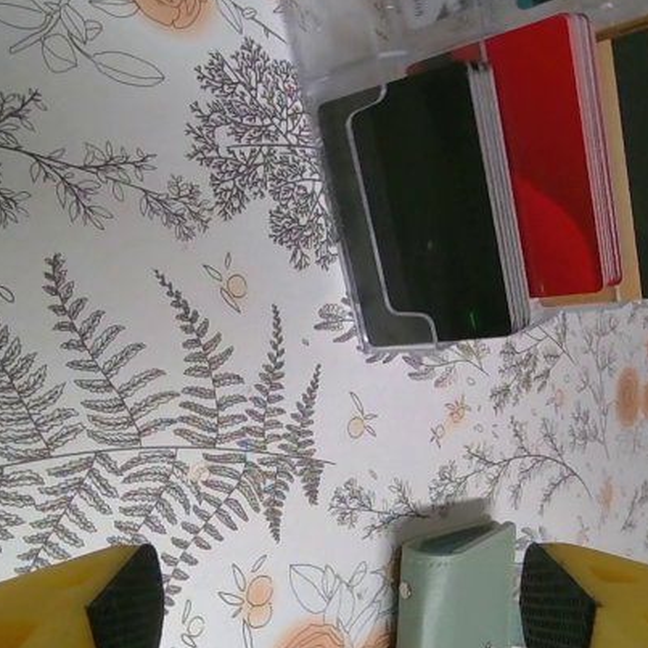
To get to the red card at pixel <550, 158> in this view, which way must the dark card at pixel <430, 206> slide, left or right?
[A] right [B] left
[A]
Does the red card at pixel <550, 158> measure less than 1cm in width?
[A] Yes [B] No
[B]
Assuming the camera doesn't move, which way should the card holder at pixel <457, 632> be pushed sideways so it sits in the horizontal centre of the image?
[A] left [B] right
[A]
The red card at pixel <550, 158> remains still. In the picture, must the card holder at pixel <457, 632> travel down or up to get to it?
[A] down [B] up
[B]
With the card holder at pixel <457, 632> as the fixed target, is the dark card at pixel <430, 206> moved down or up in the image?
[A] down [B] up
[A]
